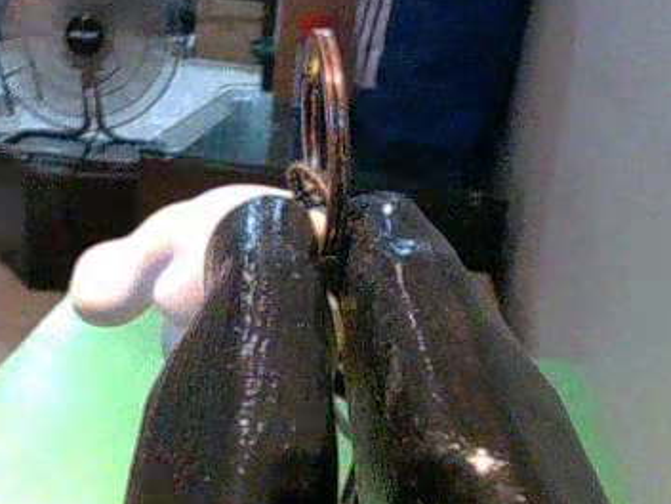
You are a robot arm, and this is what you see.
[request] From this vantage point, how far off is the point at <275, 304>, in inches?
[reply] 2.9
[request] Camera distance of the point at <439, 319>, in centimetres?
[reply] 7.2
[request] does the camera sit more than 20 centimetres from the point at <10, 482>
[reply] Yes
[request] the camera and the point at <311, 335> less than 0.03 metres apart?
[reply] No
